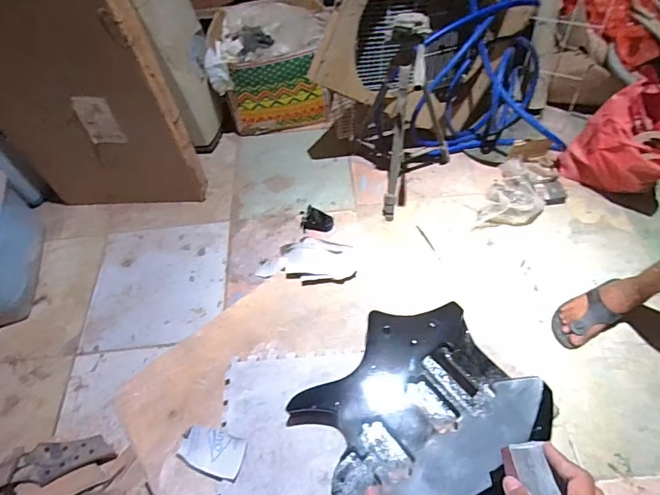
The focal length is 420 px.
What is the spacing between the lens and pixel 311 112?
58.00 inches

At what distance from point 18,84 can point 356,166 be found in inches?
38.12

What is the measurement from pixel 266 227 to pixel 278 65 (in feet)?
1.665

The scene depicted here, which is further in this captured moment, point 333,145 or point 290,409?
point 333,145

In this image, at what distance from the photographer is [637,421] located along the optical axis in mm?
936

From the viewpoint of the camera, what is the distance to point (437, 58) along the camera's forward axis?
1277mm

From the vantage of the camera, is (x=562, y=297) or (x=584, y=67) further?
(x=584, y=67)

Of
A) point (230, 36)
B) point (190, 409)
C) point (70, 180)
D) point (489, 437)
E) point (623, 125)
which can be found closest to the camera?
point (489, 437)

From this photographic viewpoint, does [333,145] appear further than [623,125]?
Yes

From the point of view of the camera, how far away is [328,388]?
22.56 inches

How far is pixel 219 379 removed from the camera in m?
0.642

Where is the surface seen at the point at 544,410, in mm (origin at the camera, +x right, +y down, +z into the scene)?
(276, 211, 538)

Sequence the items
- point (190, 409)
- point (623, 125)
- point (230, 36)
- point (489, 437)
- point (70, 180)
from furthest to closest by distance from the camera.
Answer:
point (230, 36), point (70, 180), point (623, 125), point (190, 409), point (489, 437)

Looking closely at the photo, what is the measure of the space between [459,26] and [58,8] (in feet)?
3.465

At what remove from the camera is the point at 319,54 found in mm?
1118

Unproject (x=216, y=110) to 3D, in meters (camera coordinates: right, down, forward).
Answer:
(-0.393, -0.477, 1.444)

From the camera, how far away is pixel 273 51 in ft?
4.243

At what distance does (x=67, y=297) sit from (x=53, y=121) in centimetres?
51.0

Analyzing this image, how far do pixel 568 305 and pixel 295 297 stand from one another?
75.7cm

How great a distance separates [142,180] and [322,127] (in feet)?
2.079

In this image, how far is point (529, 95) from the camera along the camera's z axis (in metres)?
1.421

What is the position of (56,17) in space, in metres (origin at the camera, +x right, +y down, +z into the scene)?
(-0.672, -0.566, 1.021)

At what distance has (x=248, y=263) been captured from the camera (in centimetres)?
121.4
